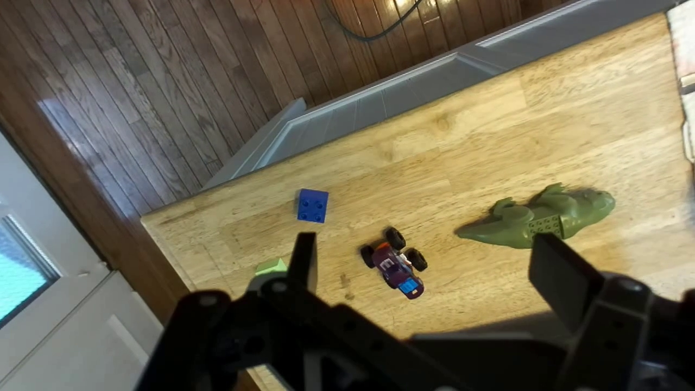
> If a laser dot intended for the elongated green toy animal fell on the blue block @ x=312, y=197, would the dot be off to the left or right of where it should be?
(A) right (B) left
B
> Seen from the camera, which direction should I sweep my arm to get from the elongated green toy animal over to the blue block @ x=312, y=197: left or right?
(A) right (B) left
B
